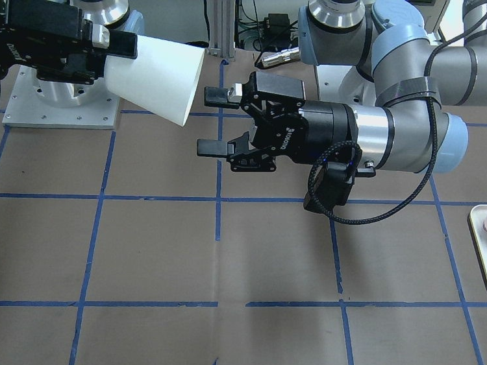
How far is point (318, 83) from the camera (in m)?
1.147
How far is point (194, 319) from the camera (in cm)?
83.6
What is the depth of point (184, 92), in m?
0.423
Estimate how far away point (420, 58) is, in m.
0.564
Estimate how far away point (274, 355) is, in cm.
80.6
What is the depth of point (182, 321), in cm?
83.4
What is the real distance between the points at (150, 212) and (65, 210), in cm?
17.7
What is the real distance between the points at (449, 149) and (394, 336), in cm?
41.3
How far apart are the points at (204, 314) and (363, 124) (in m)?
0.473
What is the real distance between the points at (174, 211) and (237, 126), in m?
0.278
